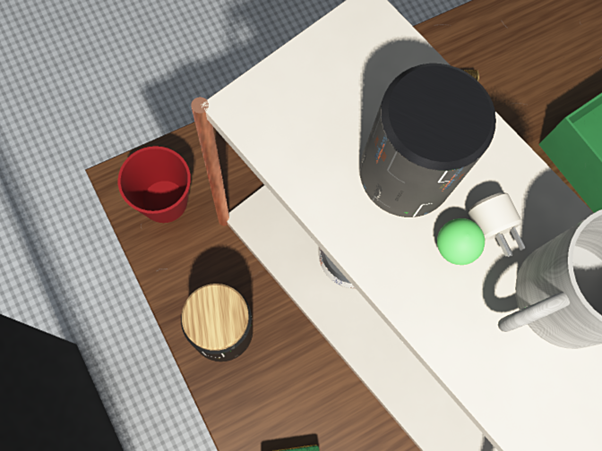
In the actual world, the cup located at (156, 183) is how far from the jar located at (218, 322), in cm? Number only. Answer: 24
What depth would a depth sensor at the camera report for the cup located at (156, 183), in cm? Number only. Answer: 85
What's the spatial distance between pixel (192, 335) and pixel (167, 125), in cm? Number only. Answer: 129
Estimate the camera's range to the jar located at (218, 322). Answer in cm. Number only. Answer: 69
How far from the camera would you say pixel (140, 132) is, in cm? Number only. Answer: 188
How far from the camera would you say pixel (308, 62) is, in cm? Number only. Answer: 55
